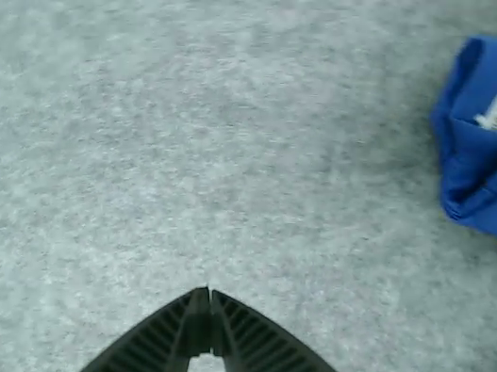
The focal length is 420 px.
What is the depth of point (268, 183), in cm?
26.0
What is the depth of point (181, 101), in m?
0.267
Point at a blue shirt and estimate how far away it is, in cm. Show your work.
Position in the image: (485, 169)
Opposite edges: (483, 36), (483, 231)
Span in pixels = 231 - 36 = 195 px
Physical span ≈ 9.5 cm
Distance from the camera = focal length · physical span / span in pixels = 420 · 9.5 / 195 = 20.5 cm
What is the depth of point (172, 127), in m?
0.270
